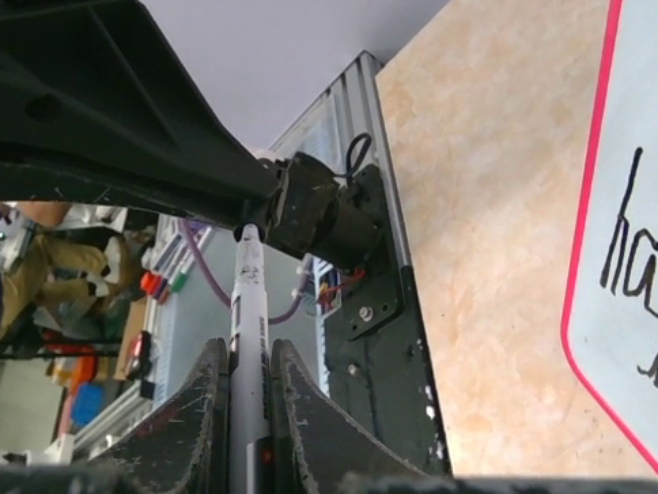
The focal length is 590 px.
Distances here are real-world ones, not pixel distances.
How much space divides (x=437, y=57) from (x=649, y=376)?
45.5cm

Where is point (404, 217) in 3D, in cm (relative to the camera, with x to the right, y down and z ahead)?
(7.3, -2.9, 59.5)

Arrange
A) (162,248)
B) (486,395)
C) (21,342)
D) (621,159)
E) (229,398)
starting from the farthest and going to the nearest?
(21,342)
(162,248)
(486,395)
(621,159)
(229,398)

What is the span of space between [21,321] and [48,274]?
293 millimetres

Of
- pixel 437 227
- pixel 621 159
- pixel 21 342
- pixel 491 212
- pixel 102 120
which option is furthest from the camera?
pixel 21 342

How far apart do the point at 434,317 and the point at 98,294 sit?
333.9cm

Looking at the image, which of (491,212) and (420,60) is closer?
(491,212)

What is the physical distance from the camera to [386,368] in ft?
1.710

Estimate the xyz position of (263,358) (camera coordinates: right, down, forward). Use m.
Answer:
(-0.015, 0.024, 0.126)

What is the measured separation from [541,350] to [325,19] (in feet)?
1.694

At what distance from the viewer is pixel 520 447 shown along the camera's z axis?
15.76 inches

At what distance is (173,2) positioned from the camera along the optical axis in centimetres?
71.5

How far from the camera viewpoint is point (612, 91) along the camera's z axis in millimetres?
266

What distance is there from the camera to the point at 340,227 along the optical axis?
1.863 ft

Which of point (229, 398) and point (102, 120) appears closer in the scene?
point (229, 398)

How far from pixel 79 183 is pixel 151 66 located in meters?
0.049

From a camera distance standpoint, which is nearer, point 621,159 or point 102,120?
point 102,120

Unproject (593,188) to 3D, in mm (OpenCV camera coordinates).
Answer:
(127, -28, 297)

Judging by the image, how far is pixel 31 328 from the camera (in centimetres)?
317.5

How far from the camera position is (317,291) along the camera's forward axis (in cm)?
65.1

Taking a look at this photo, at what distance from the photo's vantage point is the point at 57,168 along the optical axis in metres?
0.156

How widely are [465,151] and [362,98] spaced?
0.225m

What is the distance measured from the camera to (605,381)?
0.331 meters
